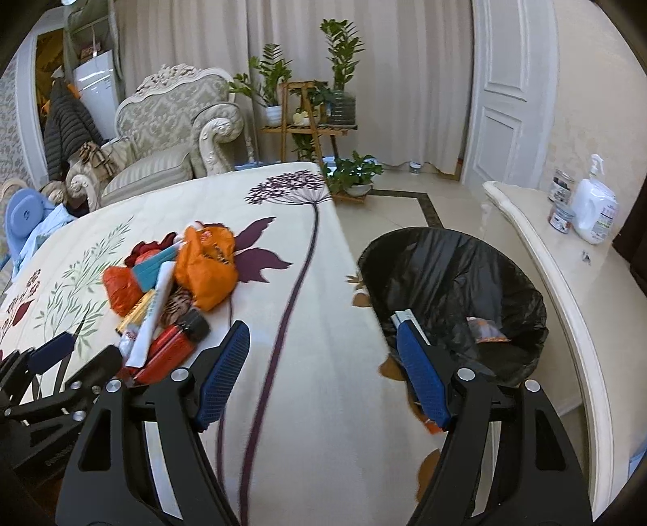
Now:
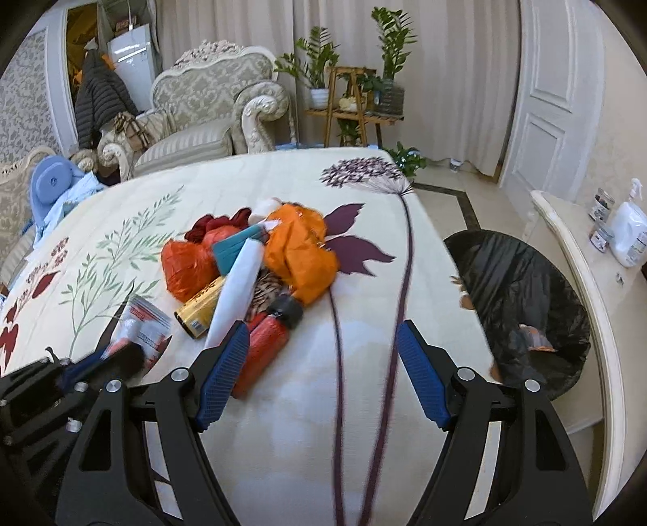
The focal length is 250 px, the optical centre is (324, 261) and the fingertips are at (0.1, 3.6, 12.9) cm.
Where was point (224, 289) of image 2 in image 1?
[149, 304]
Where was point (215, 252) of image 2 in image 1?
[135, 273]
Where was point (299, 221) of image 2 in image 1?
[197, 240]
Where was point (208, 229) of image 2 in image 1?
[140, 254]
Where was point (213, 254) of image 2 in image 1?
[135, 275]
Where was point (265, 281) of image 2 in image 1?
[178, 293]
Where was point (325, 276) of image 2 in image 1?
[217, 286]
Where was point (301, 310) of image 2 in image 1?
[201, 317]
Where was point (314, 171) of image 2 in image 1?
[243, 191]
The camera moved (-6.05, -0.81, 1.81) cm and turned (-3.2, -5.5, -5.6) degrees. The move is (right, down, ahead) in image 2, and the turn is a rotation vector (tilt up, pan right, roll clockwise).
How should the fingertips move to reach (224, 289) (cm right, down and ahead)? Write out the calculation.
Same point in image 1: (149, 304)
Lens distortion: too large to triangulate
Depth ≈ 14.4 cm
Right of the camera ≈ -6.1 cm
Down from the camera ≈ 1.7 cm
Offset = (right, down, depth) − fingertips = (-6.1, 1.7, 14.4) − (0.1, 3.6, 12.9) = (-6.2, -1.9, 1.5) cm
Is that point where the fingertips would close? no
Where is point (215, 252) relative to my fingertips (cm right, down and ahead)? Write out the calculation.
Same point in image 1: (135, 273)
Lens distortion: too large to triangulate
Depth ≈ 15.2 cm
Right of the camera ≈ -7.1 cm
Down from the camera ≈ -0.6 cm
Offset = (right, down, depth) − fingertips = (-7.1, -0.6, 15.2) − (0.1, 3.6, 12.9) = (-7.2, -4.2, 2.3) cm
Is that point where the fingertips would close? no
